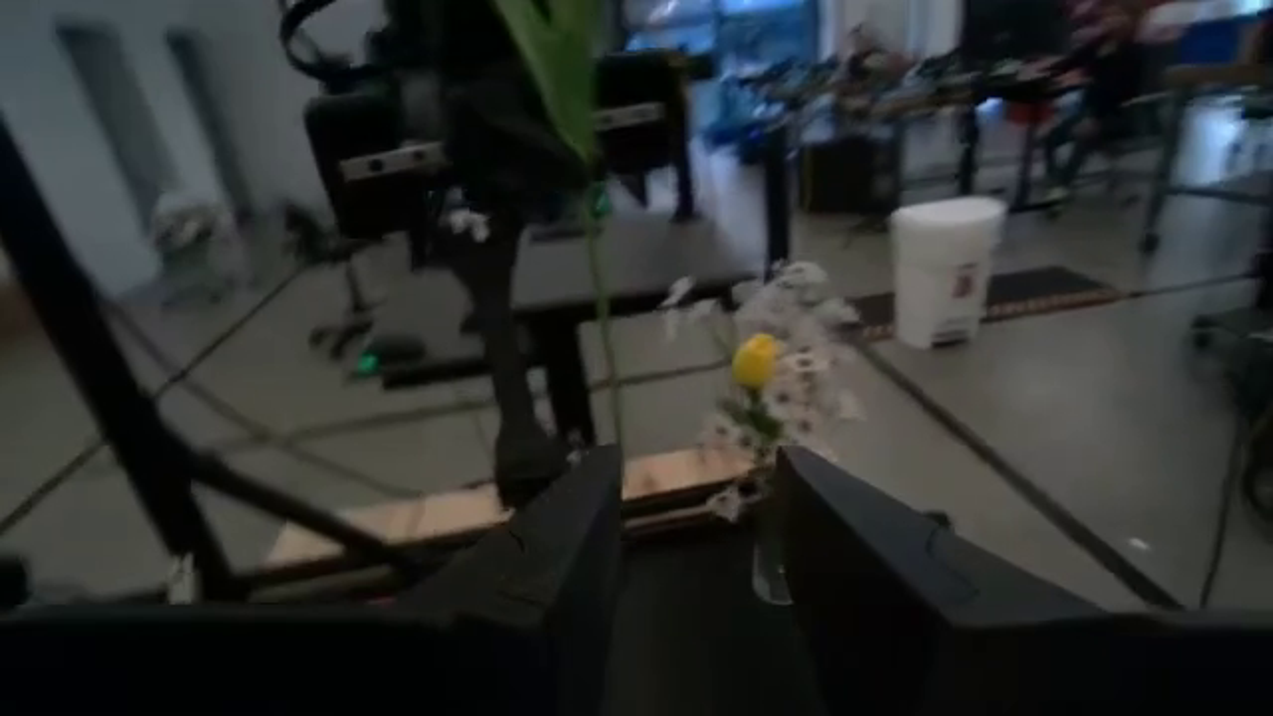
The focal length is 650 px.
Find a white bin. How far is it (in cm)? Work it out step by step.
Location: (947, 231)
Edges: (948, 201), (948, 341)
Apparent size = 341 − 201 = 140 px
Actual size ≈ 62.2 cm
Distance = focal length × actual size ÷ apparent size = 650 × 62.2 ÷ 140 = 288.8 cm
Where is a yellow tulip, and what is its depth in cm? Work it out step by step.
Location: (758, 351)
Edges: (749, 386), (762, 334)
Apparent size = √((762 − 749)² + (386 − 334)²) = 54 px
Actual size ≈ 4.2 cm
Distance = focal length × actual size ÷ apparent size = 650 × 4.2 ÷ 54 = 50.6 cm
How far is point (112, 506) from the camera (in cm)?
245.7
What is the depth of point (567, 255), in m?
1.40
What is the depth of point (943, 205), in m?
2.83
